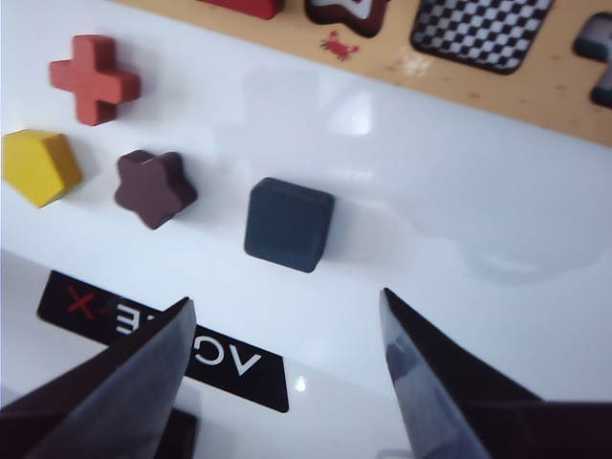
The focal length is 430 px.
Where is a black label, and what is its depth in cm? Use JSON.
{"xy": [249, 379], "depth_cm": 29.2}
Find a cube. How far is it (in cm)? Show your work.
Position in the image: (287, 224)
Endpoints: (248, 214), (327, 235)
Span in the image = sqrt((327 - 248)**2 + (235 - 214)**2) = 82 px
Physical span ~ 3.3 cm
Distance = focal length * physical span / span in the image = 430 * 3.3 / 82 = 17.3 cm
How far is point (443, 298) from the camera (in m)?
0.182
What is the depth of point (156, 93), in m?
0.178
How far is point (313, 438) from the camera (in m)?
0.304
